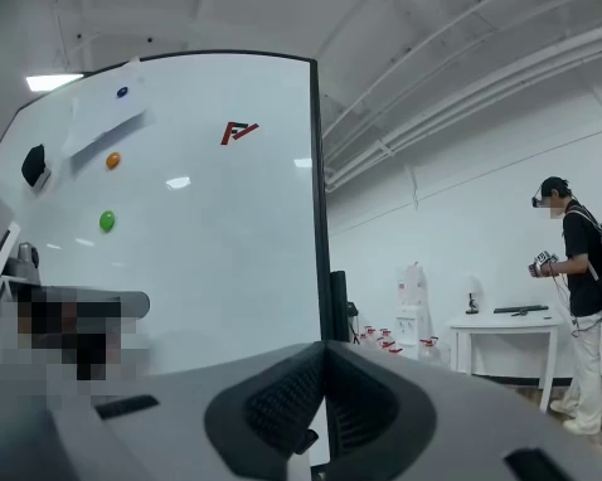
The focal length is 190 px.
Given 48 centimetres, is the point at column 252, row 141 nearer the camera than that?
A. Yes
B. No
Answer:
A
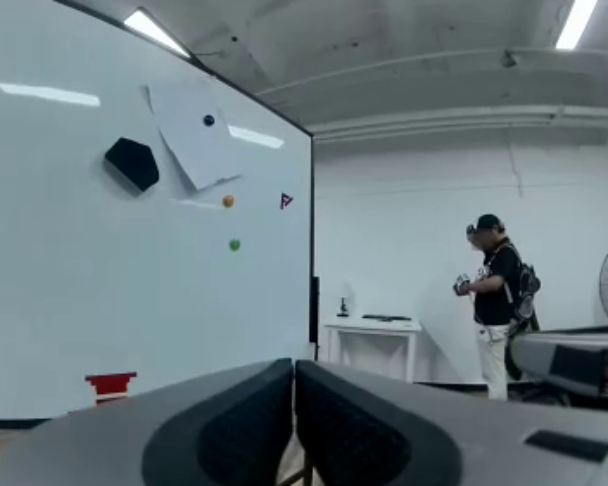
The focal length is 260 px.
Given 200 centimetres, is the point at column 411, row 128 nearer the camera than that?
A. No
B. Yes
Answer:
A
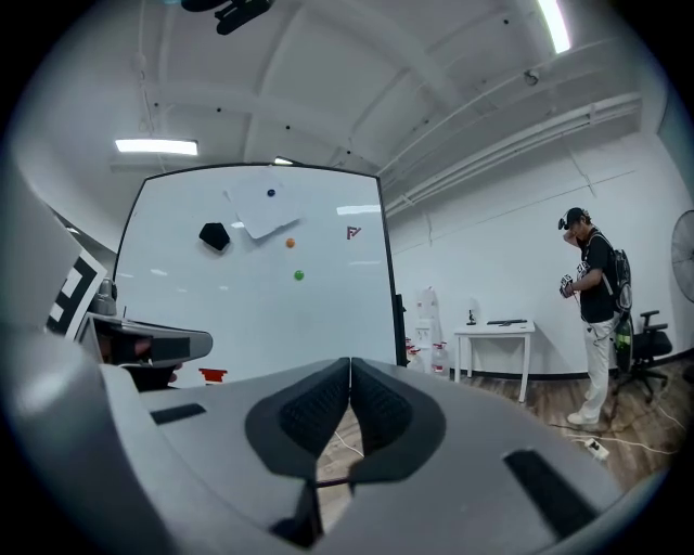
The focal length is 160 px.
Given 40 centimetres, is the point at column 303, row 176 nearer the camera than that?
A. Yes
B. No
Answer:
B
